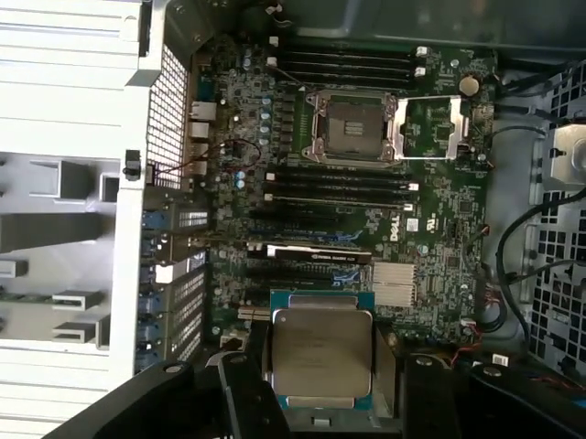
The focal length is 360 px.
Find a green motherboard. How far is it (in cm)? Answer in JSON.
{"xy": [409, 212], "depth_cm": 37.4}
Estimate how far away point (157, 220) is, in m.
0.260
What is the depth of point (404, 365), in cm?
11.9
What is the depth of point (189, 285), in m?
0.323
